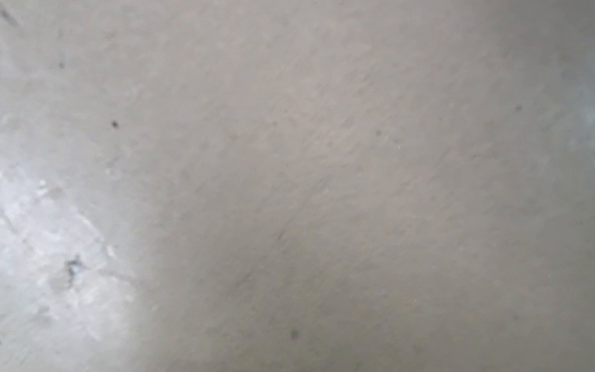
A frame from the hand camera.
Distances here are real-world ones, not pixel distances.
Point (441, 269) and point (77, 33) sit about 8cm from each other.
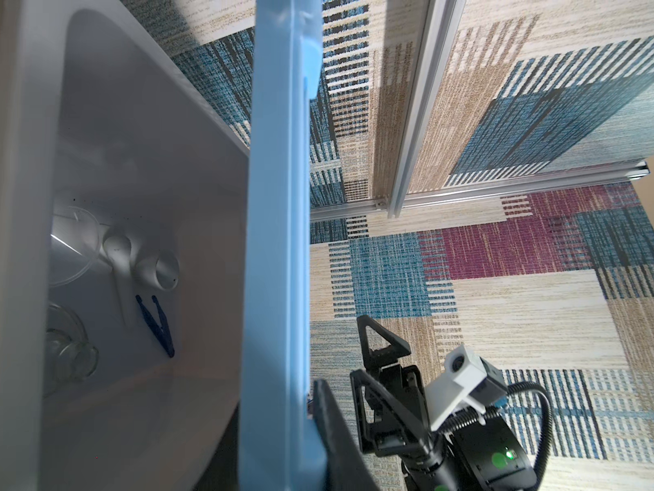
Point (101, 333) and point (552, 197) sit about 98cm from each other.
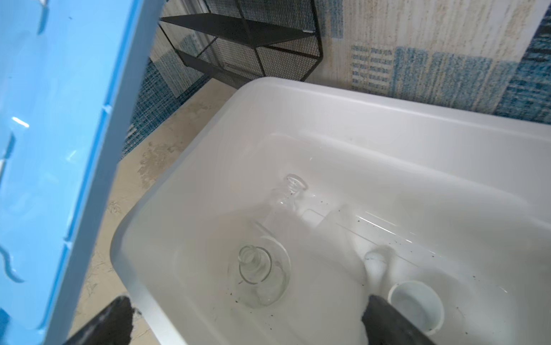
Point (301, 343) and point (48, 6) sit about 36cm from each other.
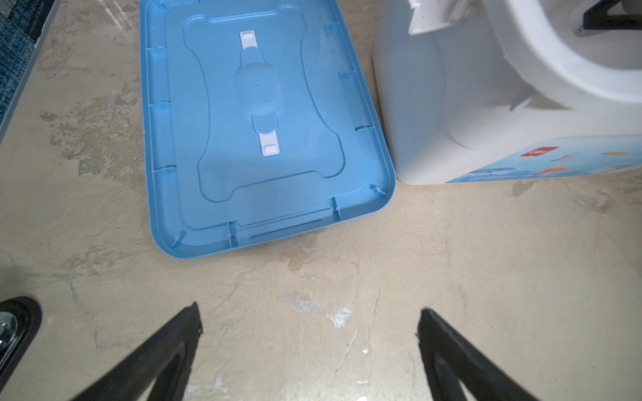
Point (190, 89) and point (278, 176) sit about 14cm from each other.
